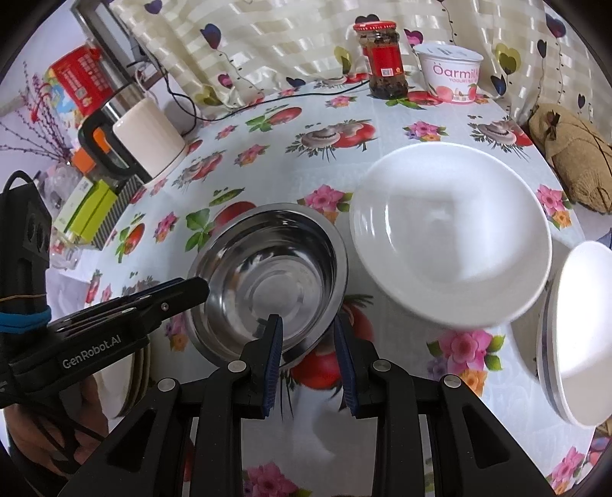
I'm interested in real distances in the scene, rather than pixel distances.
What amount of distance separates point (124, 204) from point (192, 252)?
401 millimetres

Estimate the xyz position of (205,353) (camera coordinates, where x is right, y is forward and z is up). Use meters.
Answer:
(-0.067, 0.139, -0.063)

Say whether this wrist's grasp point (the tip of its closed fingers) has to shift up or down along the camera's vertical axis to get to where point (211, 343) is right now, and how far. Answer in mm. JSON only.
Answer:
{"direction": "down", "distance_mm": 21}

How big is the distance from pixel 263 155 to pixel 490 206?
0.938 feet

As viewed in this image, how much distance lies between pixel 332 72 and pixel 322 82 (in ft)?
0.116

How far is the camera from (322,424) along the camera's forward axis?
5.04 inches

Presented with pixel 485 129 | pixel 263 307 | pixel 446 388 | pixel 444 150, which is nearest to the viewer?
pixel 446 388

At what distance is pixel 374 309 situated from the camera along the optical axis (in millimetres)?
157

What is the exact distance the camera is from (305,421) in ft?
0.436

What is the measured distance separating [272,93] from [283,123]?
0.637ft

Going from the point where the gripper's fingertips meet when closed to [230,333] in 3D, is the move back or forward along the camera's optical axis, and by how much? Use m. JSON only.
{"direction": "forward", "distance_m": 0.034}

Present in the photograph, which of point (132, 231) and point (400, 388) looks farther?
point (132, 231)

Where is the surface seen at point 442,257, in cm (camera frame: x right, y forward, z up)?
(8.8, 13.3, 0.2)

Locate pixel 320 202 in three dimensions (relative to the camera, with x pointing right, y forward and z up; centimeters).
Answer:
(1.5, 22.3, 5.6)

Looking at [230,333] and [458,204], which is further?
[230,333]

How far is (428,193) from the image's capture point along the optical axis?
0.414 feet

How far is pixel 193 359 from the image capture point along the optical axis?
0.184 meters

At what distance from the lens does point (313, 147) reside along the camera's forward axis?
0.909 feet

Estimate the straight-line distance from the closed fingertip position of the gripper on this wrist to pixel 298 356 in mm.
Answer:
19

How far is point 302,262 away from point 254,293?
0.151 feet

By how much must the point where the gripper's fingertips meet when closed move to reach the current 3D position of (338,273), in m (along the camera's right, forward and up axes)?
(0.018, 0.006, 0.029)

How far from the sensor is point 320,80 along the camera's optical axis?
1.325ft

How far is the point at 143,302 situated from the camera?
0.108 m

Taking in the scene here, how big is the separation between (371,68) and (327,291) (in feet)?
1.115

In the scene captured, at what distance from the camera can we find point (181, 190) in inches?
13.70

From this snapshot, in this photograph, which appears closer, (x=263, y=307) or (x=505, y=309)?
(x=505, y=309)

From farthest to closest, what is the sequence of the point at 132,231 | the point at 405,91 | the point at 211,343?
the point at 132,231 → the point at 405,91 → the point at 211,343
